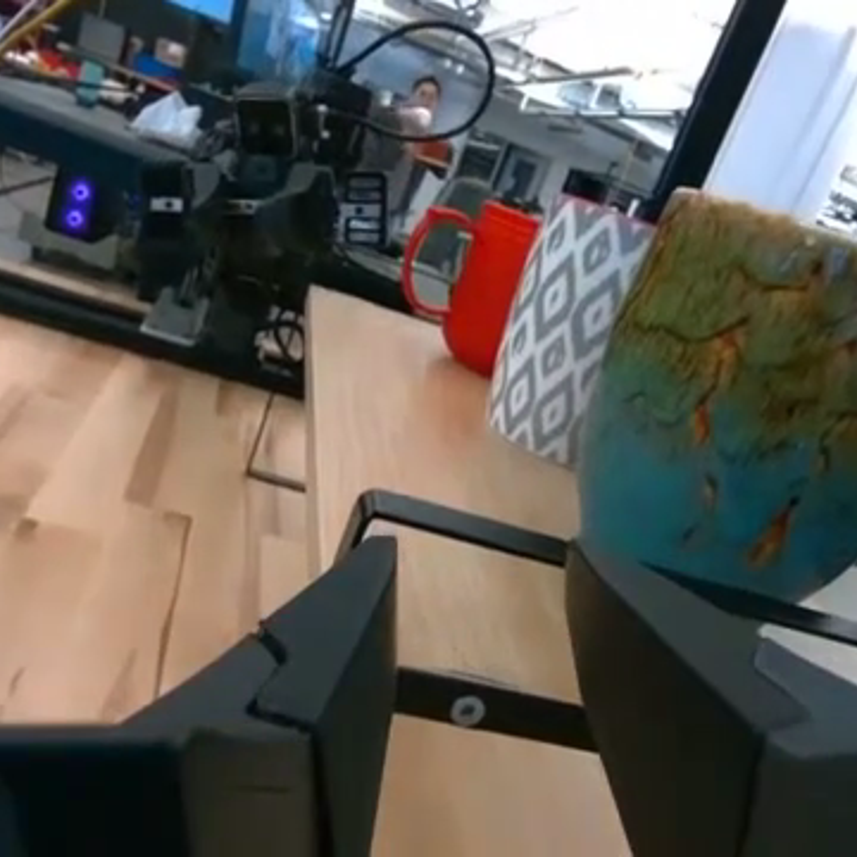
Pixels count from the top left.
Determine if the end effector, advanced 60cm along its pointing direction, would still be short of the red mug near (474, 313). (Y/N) N
